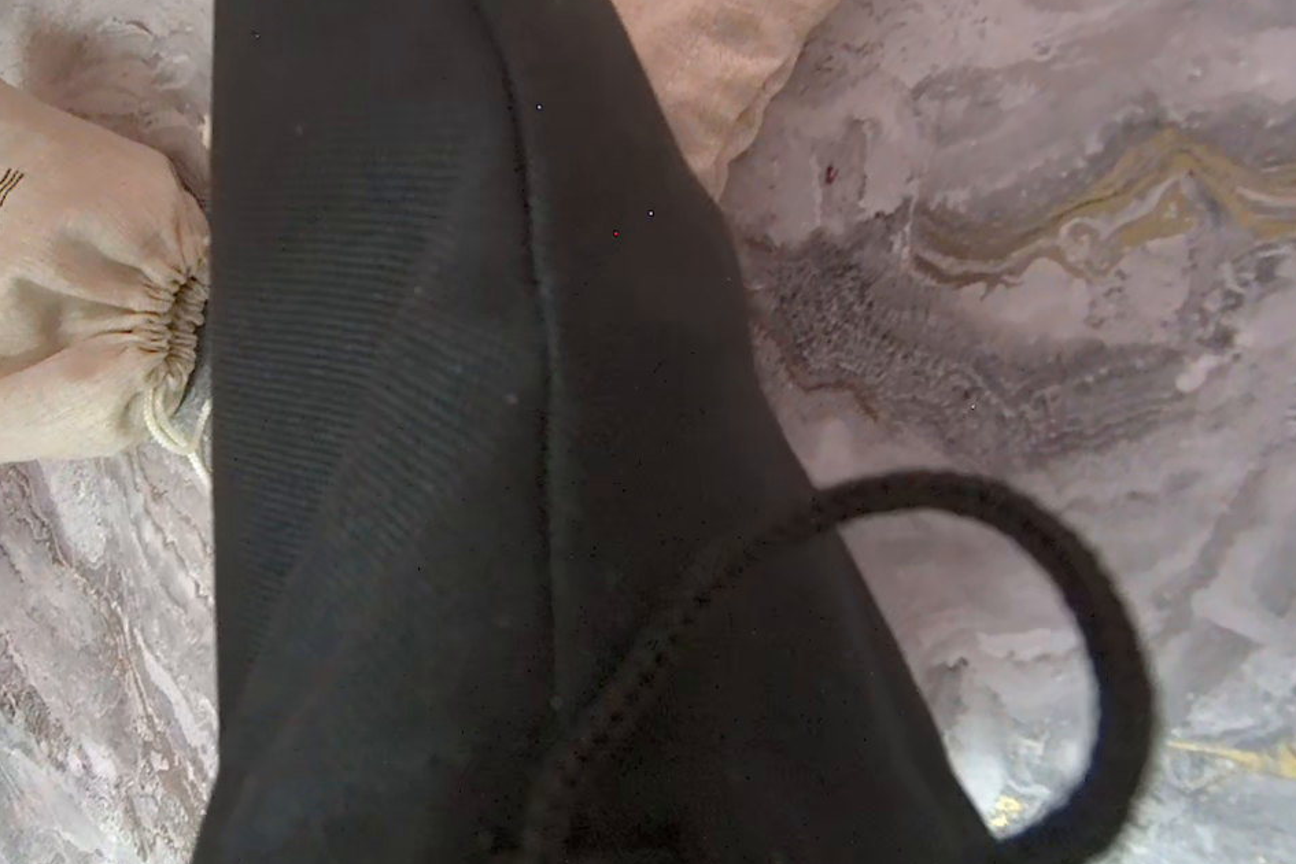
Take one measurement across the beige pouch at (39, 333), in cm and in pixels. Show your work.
Actual size ≈ 14.0 cm
Opposite edges: (31, 458), (54, 108)
Size in the image = √((54 − 31)² + (458 − 108)²) = 351 px
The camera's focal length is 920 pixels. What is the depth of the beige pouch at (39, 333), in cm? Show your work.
Depth = focal length × actual size / size in the image = 920 × 14.0 / 351 = 36.7 cm
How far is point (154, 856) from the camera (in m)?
0.433
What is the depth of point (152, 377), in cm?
36.6
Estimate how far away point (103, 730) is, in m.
0.464
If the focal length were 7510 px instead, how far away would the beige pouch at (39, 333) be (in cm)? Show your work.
Depth = focal length × actual size / size in the image = 7510 × 14.0 / 351 = 299.5 cm
